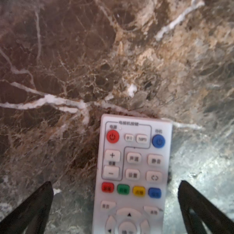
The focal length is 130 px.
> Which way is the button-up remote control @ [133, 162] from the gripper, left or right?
Right, as far as I can tell.
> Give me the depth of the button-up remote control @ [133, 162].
Somewhere near 8.9 cm.
